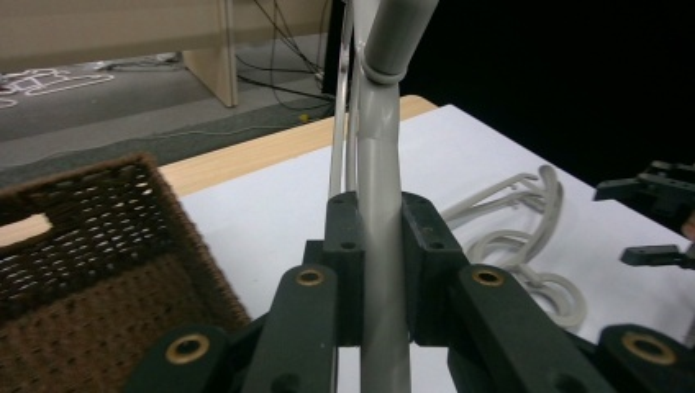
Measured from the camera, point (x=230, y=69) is 1707 mm away.
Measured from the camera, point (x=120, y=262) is 369 mm away.
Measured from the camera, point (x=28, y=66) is 1245 mm away.
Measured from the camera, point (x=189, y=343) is 59 mm away.
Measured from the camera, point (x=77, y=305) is 330 mm away.
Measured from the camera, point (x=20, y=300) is 324 mm away.
